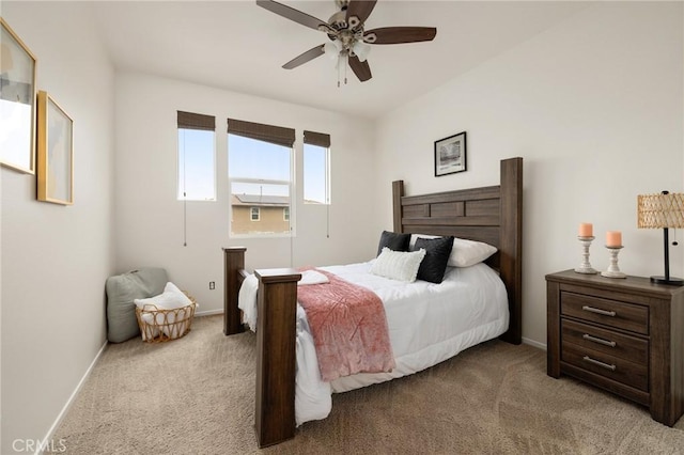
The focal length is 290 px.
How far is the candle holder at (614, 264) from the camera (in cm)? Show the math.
Edge pixels: (613, 247), (613, 278)
Actual span ≈ 21.5 cm
Apparent span = 278 - 247 = 31 px
Depth = focal length * actual span / apparent span = 290 * 21.5 / 31 = 201.1 cm
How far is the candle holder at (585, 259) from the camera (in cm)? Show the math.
Edge pixels: (586, 237), (586, 274)
Actual span ≈ 27.8 cm
Apparent span = 274 - 237 = 37 px
Depth = focal length * actual span / apparent span = 290 * 27.8 / 37 = 217.9 cm
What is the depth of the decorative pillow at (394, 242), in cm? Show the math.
Edge pixels: (378, 242), (409, 242)
Actual span ≈ 34.4 cm
Apparent span = 409 - 378 = 31 px
Depth = focal length * actual span / apparent span = 290 * 34.4 / 31 = 321.8 cm
